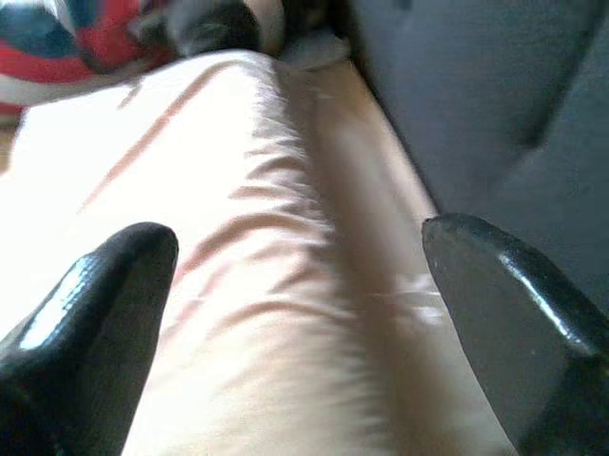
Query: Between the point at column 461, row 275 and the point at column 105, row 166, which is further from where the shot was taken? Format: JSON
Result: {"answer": "point at column 105, row 166"}
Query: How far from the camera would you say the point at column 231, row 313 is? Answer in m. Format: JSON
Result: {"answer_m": 0.256}
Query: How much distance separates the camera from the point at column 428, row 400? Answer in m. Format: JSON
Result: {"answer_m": 0.326}
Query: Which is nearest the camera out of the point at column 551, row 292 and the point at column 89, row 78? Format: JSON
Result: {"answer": "point at column 551, row 292"}
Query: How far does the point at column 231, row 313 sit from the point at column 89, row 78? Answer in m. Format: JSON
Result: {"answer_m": 0.562}
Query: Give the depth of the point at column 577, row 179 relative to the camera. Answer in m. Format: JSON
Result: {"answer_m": 0.217}
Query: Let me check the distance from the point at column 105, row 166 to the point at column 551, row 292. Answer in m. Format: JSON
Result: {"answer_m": 0.430}
